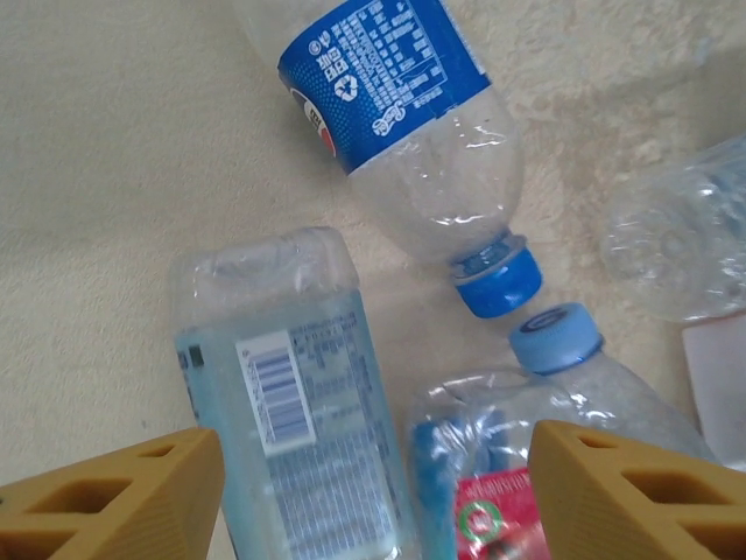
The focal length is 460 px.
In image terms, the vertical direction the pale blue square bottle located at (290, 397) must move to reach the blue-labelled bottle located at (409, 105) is up.
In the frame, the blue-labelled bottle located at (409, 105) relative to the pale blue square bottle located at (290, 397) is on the right.
